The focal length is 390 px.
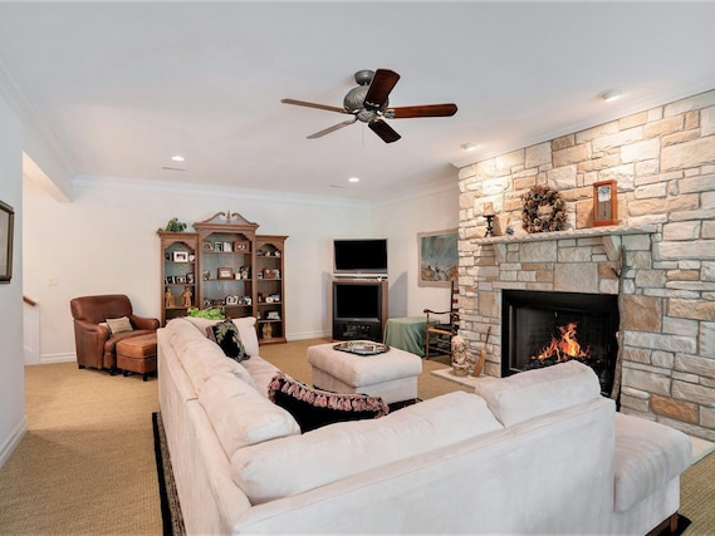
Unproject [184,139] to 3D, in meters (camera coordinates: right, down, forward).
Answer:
(-1.70, -1.25, 3.76)

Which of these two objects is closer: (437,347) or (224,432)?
(224,432)

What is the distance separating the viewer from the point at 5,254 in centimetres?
247

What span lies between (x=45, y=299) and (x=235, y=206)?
2857 millimetres

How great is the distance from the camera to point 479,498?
1.27 m

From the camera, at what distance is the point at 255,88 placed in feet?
8.94

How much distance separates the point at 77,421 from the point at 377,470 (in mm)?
3231

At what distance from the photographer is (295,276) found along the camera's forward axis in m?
6.89

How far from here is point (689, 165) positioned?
2938 millimetres

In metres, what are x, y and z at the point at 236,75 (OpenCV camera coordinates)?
(-0.80, -1.26, 2.54)

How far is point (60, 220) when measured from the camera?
505 cm

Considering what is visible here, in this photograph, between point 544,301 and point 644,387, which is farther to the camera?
point 544,301

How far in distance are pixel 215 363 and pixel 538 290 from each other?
10.6ft

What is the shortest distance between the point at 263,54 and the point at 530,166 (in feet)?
9.42

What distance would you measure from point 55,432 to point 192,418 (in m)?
2.32

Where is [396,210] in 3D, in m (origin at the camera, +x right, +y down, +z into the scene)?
(0.67, -1.00, 6.84)

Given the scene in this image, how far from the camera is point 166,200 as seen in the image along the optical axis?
571 centimetres

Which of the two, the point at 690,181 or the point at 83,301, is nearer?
the point at 690,181

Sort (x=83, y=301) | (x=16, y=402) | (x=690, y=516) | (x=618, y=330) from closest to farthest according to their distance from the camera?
(x=690, y=516) → (x=16, y=402) → (x=618, y=330) → (x=83, y=301)

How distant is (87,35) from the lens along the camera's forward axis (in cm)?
206

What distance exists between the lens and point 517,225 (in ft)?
13.7

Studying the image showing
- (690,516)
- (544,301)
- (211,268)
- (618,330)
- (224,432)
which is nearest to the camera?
(224,432)

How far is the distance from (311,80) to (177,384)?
81.7 inches
